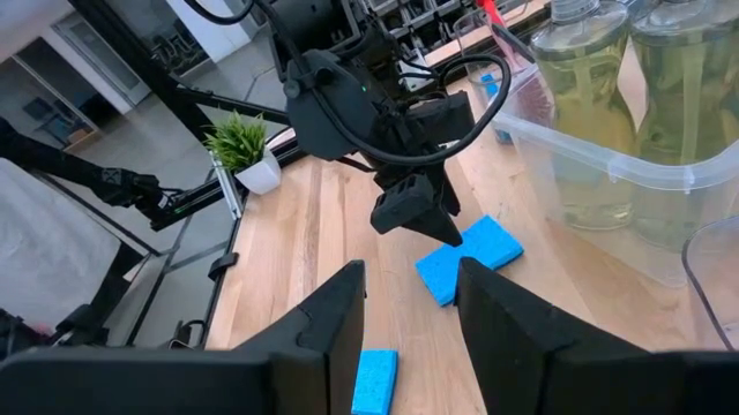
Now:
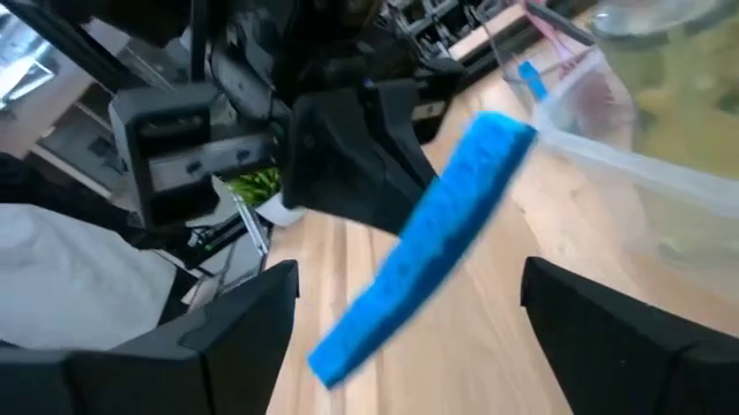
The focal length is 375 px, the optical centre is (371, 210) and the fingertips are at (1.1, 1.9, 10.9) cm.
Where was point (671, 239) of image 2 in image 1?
[576, 208]
